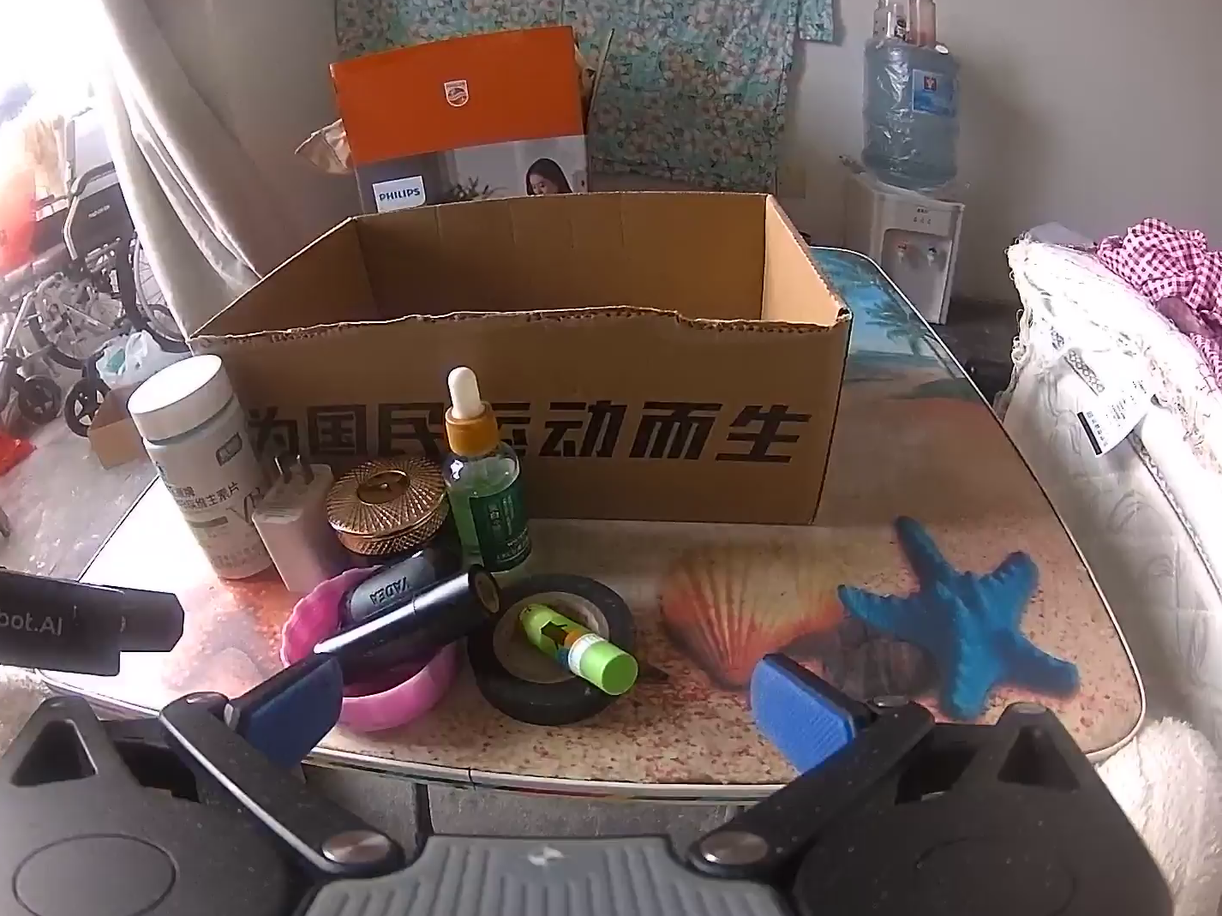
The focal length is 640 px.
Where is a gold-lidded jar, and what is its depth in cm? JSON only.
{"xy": [386, 506], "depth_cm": 28.4}
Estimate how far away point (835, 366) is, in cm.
24.6
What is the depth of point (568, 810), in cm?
22.1
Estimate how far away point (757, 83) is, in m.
1.41
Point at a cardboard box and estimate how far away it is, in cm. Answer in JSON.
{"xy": [657, 344], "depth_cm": 25.4}
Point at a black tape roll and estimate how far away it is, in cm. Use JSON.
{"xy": [524, 684], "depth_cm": 24.1}
